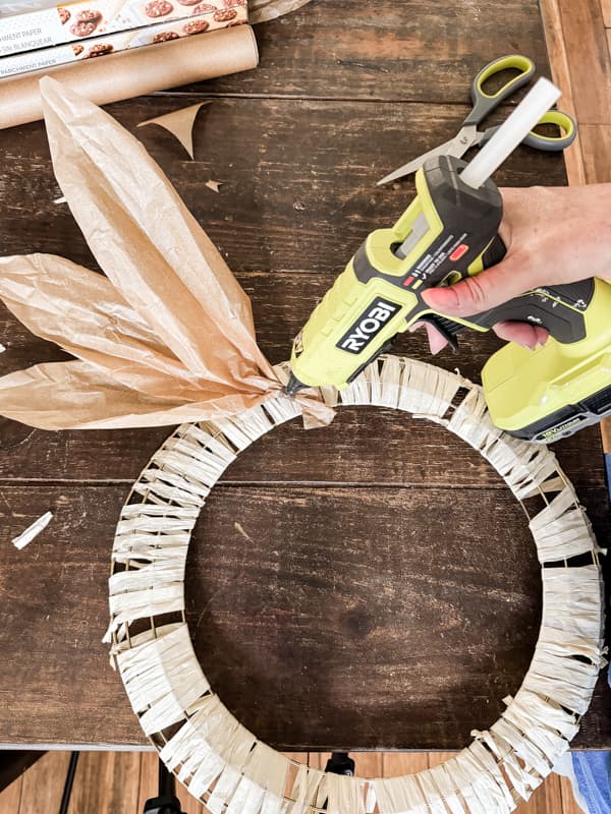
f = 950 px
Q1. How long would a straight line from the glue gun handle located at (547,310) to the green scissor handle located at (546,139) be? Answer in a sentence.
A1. My estimate is 24 centimetres.

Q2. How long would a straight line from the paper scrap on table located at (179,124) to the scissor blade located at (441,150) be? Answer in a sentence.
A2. My estimate is 24 centimetres.

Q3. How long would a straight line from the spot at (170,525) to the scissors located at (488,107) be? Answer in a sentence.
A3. My estimate is 47 centimetres.

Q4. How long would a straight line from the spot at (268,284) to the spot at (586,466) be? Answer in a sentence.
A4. My estimate is 31 centimetres.

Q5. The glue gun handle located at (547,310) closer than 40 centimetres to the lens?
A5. no

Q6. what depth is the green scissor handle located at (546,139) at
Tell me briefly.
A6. Estimated at 85 centimetres.

